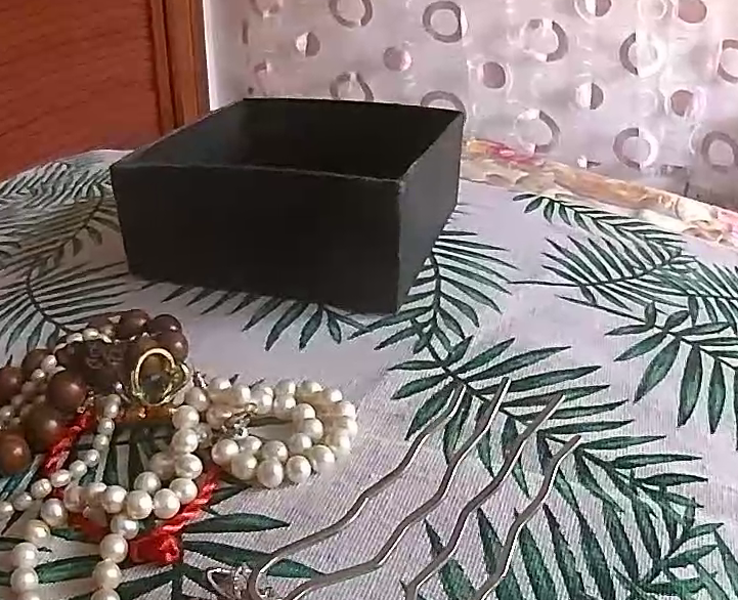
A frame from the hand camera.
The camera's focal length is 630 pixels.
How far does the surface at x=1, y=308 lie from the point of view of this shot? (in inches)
10.5 inches
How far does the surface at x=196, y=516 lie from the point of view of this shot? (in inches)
6.2 inches
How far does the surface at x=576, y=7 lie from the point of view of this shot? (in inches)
70.8 inches
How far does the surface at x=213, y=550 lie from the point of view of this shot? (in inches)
5.9 inches
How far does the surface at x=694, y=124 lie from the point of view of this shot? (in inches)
71.5 inches
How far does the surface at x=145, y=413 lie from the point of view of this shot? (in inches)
7.4 inches
